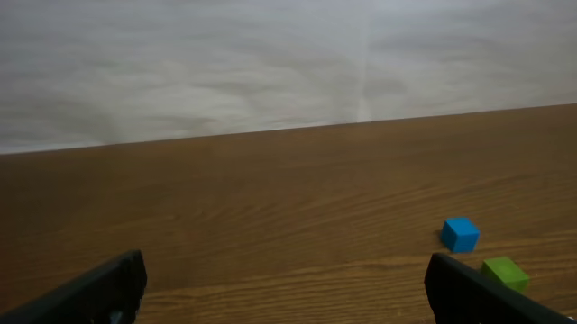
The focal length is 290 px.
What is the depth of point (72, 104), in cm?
56.6
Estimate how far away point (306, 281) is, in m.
0.30
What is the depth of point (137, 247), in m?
0.35
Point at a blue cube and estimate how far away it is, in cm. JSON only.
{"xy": [459, 234], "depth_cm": 31.5}
